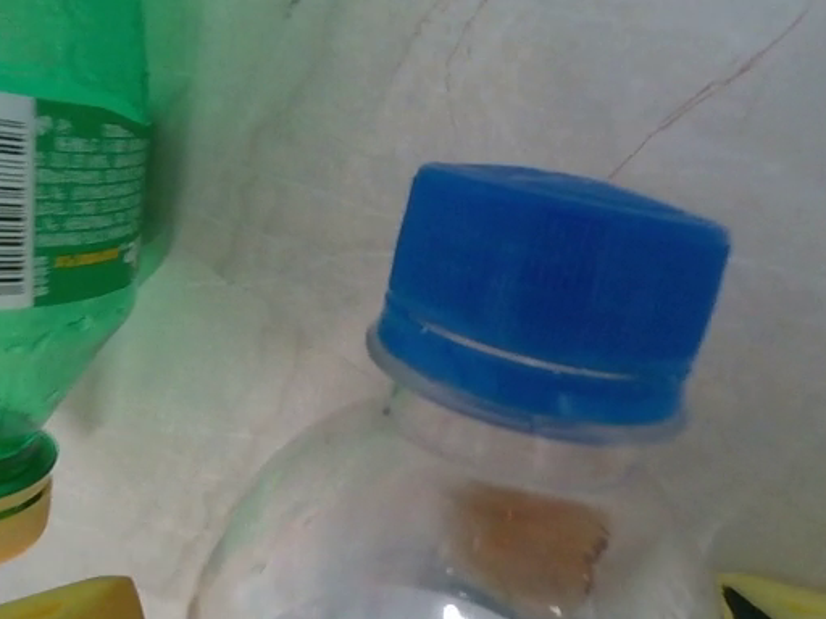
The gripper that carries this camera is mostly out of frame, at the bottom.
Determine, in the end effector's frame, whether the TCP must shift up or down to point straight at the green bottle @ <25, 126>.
Up.
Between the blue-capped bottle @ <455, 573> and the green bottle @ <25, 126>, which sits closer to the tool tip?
The blue-capped bottle.
